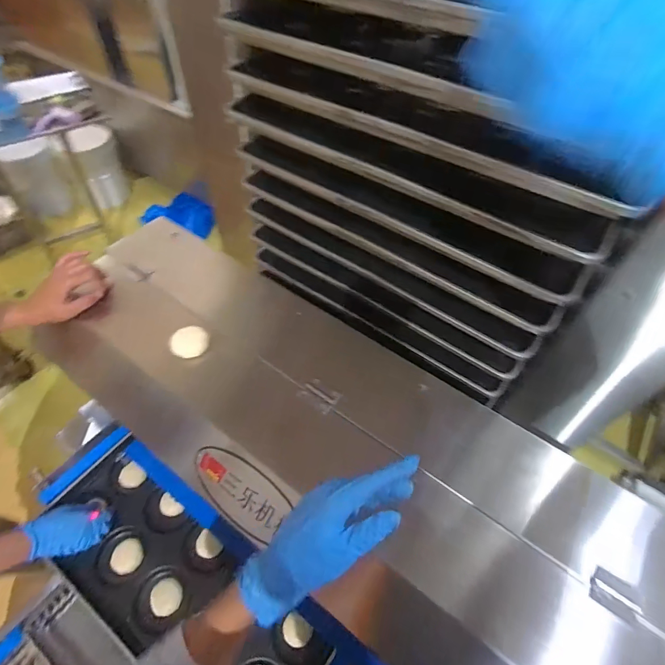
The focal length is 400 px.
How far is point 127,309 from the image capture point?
2.493 feet

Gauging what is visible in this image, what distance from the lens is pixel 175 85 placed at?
2.327 metres

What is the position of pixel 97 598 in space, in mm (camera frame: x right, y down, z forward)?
(-442, 500, 751)

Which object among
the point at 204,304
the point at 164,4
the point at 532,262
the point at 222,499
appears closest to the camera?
the point at 222,499

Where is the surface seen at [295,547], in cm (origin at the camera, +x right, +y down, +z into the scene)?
(-3.4, 19.5, 36.3)

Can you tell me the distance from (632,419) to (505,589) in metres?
1.382

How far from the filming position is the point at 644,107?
19.5cm

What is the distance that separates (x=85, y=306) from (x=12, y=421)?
150.2 cm

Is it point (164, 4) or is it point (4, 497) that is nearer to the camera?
point (4, 497)

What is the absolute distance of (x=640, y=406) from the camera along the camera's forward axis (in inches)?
65.25

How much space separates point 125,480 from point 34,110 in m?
1.703

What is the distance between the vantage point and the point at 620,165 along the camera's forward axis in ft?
0.699

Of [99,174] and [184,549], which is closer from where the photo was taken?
[184,549]

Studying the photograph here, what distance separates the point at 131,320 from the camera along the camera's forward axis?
77.6 centimetres

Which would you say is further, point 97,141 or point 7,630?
point 97,141

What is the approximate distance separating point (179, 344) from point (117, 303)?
0.685 feet

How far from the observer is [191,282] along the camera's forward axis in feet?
3.296

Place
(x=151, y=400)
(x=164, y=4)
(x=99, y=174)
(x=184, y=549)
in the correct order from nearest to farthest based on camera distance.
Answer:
(x=184, y=549) → (x=151, y=400) → (x=164, y=4) → (x=99, y=174)

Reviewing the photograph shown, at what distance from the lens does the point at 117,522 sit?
31.97 inches

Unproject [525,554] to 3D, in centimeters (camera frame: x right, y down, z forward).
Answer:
(32.6, 37.4, 67.4)

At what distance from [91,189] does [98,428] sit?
1866 mm

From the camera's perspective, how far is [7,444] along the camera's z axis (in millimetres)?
1755

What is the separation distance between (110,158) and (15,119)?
2.485ft
